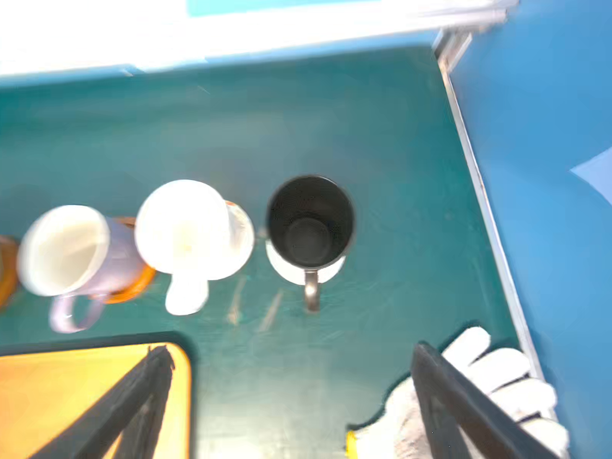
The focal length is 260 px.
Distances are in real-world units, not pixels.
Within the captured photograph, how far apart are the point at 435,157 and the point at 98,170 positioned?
515 millimetres

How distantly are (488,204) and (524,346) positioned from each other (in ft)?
0.543

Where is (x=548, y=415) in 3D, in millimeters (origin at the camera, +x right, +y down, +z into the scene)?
(260, 188, 316)

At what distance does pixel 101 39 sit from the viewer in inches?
12.79

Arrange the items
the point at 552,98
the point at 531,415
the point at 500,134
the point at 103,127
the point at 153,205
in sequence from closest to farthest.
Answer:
the point at 153,205
the point at 552,98
the point at 531,415
the point at 500,134
the point at 103,127

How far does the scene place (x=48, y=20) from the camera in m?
0.315

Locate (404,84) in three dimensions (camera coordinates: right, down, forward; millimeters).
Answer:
(157, -220, 418)

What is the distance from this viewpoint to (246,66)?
42.4 cm

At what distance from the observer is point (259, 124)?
397 millimetres

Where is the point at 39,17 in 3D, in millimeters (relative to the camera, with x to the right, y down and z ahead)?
(-371, -275, 310)

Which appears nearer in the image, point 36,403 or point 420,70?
point 36,403

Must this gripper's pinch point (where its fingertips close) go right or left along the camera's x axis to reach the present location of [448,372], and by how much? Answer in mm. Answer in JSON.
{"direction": "right", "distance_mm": 51}

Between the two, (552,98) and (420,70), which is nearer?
(552,98)

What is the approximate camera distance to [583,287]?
28.9 cm

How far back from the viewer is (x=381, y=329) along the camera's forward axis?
13.12 inches

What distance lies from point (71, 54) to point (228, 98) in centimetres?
22.5

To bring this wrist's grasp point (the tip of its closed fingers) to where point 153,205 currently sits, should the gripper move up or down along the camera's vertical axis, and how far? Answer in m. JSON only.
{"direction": "up", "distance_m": 0.069}

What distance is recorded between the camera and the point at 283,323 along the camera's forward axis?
33.1cm

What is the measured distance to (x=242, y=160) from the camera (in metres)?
0.383

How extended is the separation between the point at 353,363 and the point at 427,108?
36.2cm

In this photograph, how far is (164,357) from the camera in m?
0.090

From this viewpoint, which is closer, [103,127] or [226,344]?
[226,344]

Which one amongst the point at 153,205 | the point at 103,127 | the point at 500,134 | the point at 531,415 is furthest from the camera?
the point at 103,127

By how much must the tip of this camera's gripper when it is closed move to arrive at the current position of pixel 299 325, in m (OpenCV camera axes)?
(-0.001, 0.067, 0.234)

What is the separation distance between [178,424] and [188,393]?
31 mm

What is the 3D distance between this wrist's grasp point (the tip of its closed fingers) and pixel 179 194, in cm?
23.1

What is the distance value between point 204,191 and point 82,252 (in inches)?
6.88
